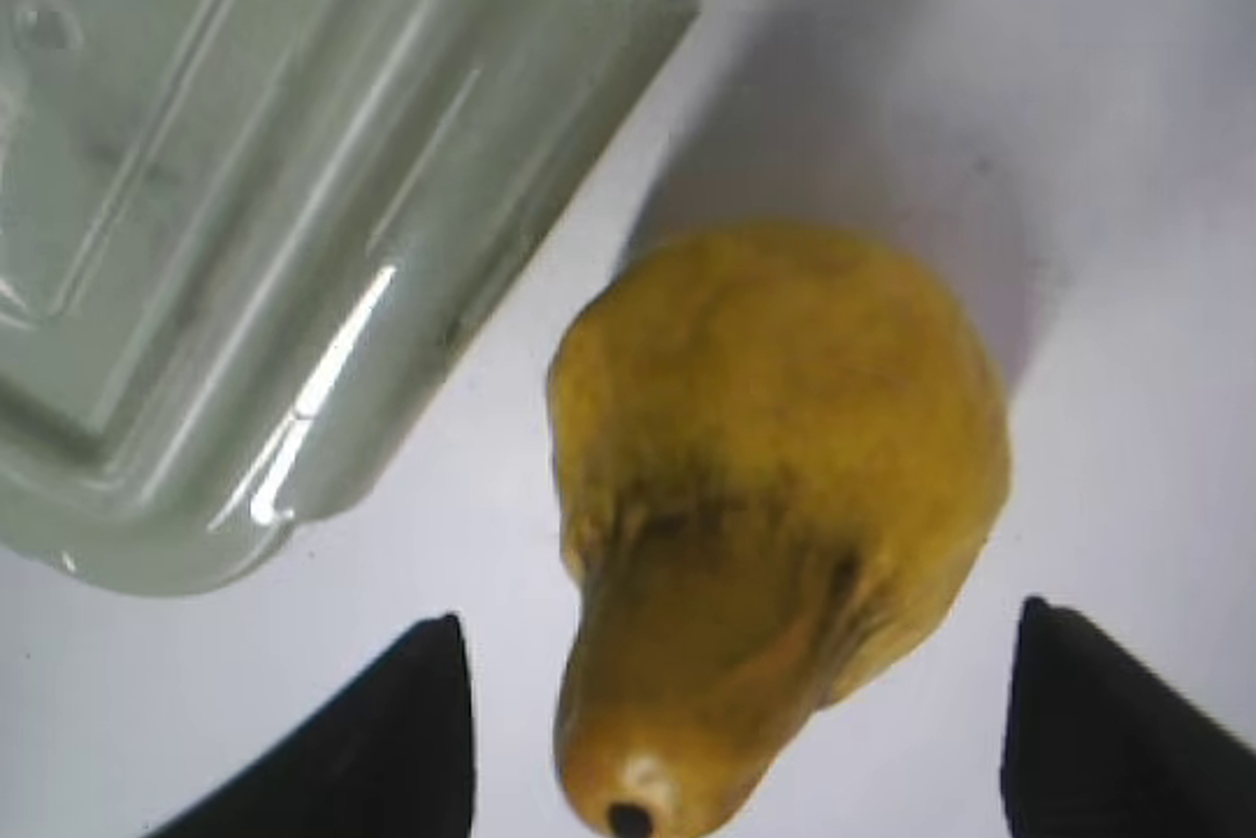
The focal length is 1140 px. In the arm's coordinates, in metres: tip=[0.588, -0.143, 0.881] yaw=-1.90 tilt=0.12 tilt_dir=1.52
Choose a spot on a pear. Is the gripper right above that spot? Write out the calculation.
Pear: pixel (790, 449)
Spot straight below the gripper: (738, 684)
Error right in the image ≈ 0.004 m
Error up in the image ≈ 0.017 m
Image right, in the arm's axes = (cos(yaw), sin(yaw)) = (cos(-1.90), sin(-1.90)) = (-0.323, -0.946)
Image up, in the arm's axes = (-sin(yaw), cos(yaw)) = (0.946, -0.323)
Move = error right · image right + error up · image up = 0.004 · (-0.323, -0.946) + 0.017 · (0.946, -0.323) = (0.015, -0.009) m
Goal = tip + move = (0.588, -0.143) + (0.015, -0.009) = (0.603, -0.152) m
Length of the move = √(0.015² + (-0.009)²) = 0.017 m
Lined up (within 0.02 m)? 0.017 < 0.02, so yes
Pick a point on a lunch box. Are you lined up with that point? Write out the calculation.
Lunch box: pixel (256, 237)
Spot straight below the gripper: (738, 684)
Error right in the image ≈ -0.059 m
Error up in the image ≈ 0.040 m
Image right, in the arm's axes = (cos(yaw), sin(yaw)) = (cos(-1.90), sin(-1.90)) = (-0.323, -0.946)
Image up, in the arm's axes = (-sin(yaw), cos(yaw)) = (0.946, -0.323)
Move = error right · image right + error up · image up = -0.059 · (-0.323, -0.946) + 0.040 · (0.946, -0.323) = (0.057, 0.043) m
Goal = tip + move = (0.588, -0.143) + (0.057, 0.043) = (0.645, -0.100) m
Length of the move = √(0.057² + 0.043²) = 0.071 m
Lined up (within 0.02 m)? 0.071 ≥ 0.02, so no
